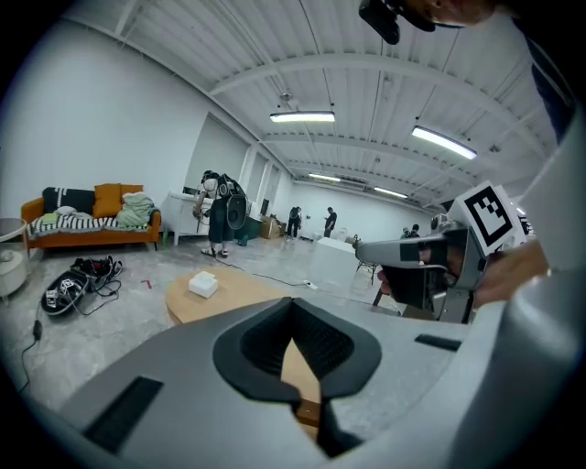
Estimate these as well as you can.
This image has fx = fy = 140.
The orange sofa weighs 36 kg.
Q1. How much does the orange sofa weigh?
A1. The orange sofa weighs 36 kg.

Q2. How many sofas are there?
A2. Just one.

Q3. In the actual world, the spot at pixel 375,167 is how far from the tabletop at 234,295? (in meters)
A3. 4.47 metres

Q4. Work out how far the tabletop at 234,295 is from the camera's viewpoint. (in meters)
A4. 0.57 metres

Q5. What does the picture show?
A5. A fisheye view from a gripper shows a large white room with an orange sofa, a light wooden table holding a small white box, and several people in the background.

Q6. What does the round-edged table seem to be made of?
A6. It seems to be made of light-coloured wood.

